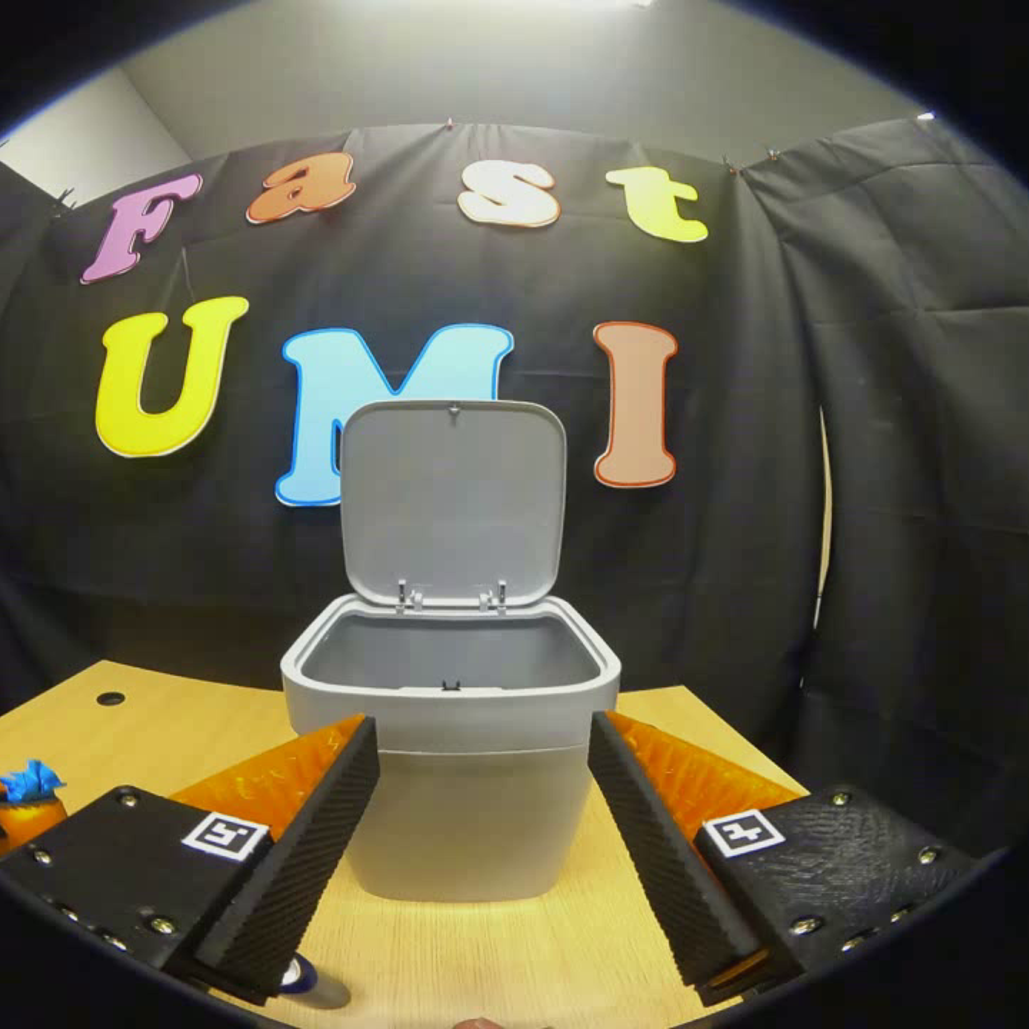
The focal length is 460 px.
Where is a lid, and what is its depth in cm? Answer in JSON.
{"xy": [450, 462], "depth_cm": 38.0}
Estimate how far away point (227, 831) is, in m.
0.060
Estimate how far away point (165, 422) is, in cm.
58.4
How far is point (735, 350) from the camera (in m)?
0.680
